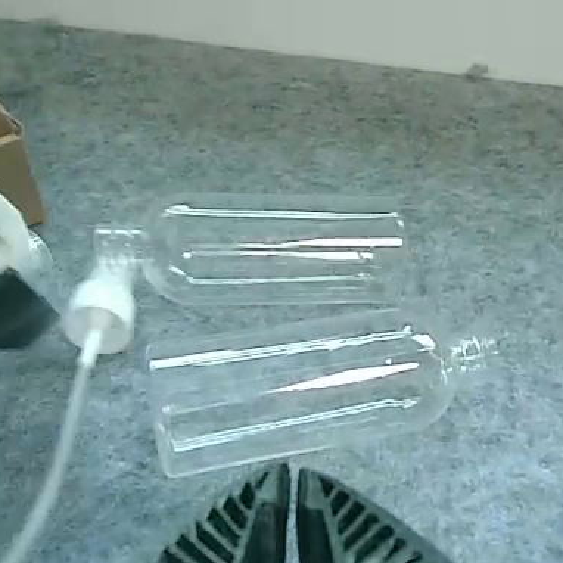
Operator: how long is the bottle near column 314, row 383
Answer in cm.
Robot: 12.1
